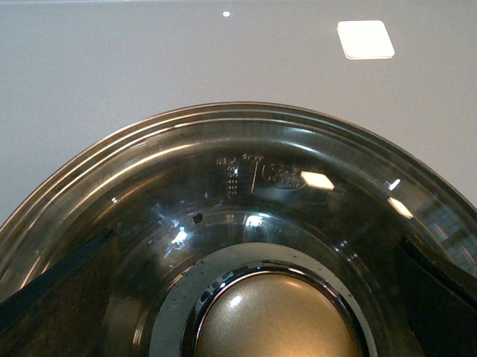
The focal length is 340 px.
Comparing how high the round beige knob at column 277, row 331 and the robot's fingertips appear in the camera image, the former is lower.
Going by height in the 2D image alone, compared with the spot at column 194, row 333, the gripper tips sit higher.
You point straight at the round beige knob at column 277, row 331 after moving 0.004 metres to the right and 0.004 metres down.
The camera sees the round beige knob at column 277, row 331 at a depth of 0.080 metres.
